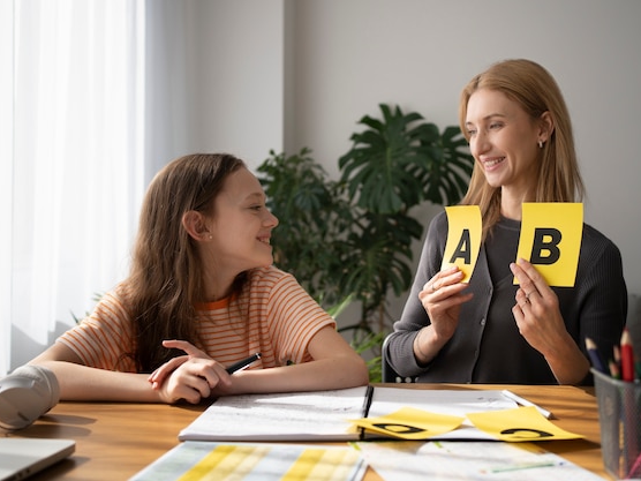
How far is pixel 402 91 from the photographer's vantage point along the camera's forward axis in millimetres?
4297

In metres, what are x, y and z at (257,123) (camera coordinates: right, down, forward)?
(-0.34, -0.63, 4.19)

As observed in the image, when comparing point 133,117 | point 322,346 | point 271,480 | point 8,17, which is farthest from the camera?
point 133,117

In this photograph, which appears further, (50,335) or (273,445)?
(50,335)

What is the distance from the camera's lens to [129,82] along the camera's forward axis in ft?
11.2

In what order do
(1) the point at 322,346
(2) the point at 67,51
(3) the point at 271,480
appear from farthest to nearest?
(2) the point at 67,51
(1) the point at 322,346
(3) the point at 271,480

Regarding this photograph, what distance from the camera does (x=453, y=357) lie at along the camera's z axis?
6.29 ft

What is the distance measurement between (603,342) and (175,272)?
0.98m

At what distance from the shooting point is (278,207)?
4020 millimetres

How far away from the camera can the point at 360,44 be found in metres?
4.35

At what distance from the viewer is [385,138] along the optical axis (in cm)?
412

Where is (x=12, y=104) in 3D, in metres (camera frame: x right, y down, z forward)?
(-0.98, -0.43, 2.45)

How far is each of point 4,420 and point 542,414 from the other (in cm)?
83

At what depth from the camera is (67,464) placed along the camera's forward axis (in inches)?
40.0

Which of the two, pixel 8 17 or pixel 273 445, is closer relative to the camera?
pixel 273 445

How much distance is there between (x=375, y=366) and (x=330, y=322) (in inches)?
69.5

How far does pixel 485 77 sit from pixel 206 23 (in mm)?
2602

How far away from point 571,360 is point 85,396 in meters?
0.98

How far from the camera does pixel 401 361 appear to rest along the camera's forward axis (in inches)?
75.2

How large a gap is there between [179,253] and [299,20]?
3003 mm

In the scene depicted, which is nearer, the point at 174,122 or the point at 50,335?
the point at 50,335

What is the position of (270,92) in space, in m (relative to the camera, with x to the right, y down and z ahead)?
(-0.27, -0.80, 4.17)

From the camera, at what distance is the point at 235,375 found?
1367mm
